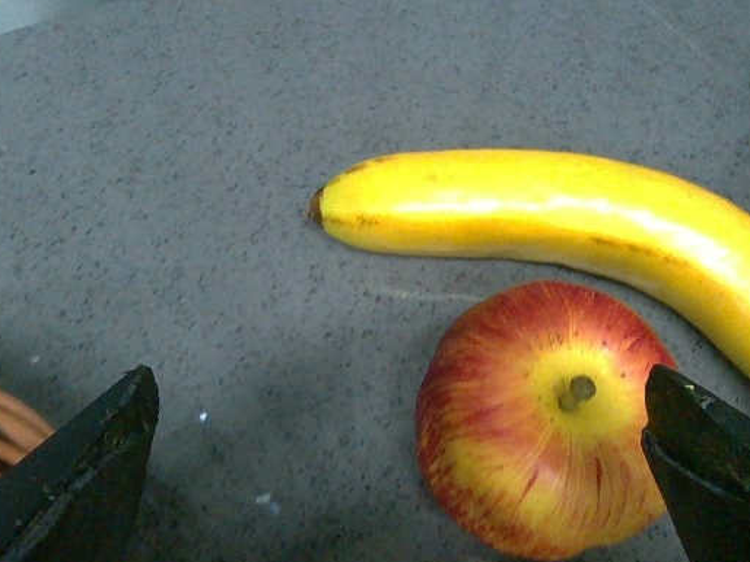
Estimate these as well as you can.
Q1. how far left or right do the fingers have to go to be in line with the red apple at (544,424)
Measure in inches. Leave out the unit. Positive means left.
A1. -1.5

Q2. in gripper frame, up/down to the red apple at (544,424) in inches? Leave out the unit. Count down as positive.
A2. 1.2

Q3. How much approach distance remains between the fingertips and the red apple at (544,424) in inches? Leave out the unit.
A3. 0.7

